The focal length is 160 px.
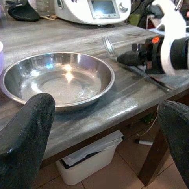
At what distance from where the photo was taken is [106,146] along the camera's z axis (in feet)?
2.42

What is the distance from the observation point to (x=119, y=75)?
0.959 ft

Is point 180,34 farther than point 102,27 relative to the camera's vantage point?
No

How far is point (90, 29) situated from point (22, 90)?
0.41m

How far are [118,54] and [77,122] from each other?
0.768ft

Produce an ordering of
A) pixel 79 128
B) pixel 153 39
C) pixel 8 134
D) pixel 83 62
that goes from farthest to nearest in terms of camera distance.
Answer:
1. pixel 83 62
2. pixel 153 39
3. pixel 79 128
4. pixel 8 134

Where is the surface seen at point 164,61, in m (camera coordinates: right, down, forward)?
(0.103, -0.049, 0.233)

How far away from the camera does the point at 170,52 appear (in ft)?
0.74

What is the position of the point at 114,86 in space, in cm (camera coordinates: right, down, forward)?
(3.2, -1.3, 26.2)

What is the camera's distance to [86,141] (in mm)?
200

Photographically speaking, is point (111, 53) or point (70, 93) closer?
point (70, 93)

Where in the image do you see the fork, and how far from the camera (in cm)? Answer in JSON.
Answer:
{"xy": [106, 42], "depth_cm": 45.1}

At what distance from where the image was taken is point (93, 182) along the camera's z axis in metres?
0.83

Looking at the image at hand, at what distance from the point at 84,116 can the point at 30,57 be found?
5.63 inches

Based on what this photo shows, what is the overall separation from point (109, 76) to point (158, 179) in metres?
0.84

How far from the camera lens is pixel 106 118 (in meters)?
0.21

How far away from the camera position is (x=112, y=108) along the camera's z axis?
22.2 cm

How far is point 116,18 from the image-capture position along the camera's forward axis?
59.5 centimetres

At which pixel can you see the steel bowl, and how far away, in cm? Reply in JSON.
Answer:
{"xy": [57, 79], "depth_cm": 26.7}
